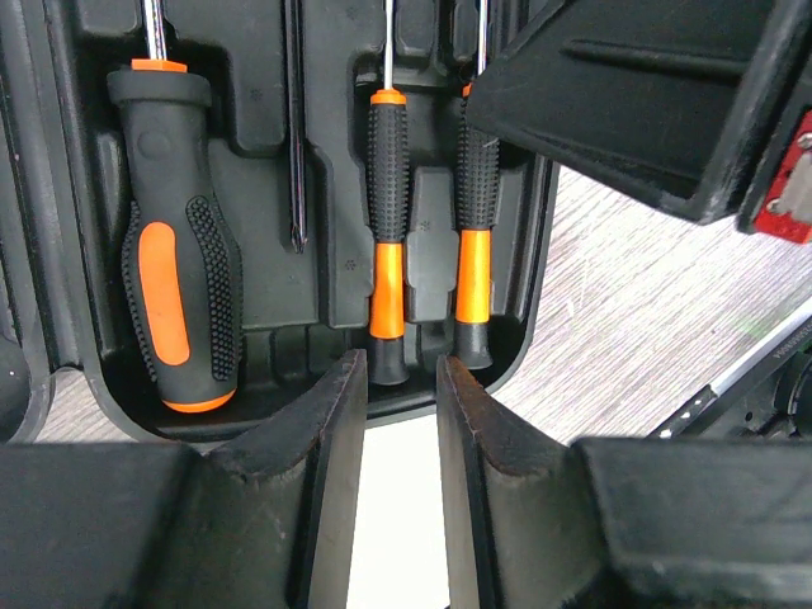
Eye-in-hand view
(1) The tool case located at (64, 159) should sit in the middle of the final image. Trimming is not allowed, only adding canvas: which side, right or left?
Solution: left
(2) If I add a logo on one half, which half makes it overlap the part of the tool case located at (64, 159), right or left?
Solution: left
